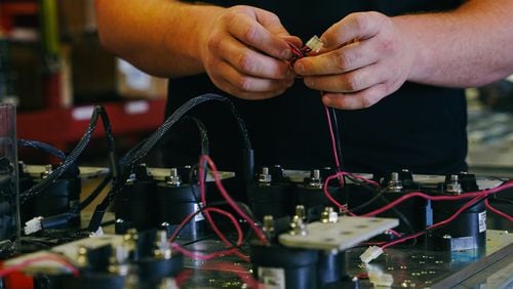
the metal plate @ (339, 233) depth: 1.47 m
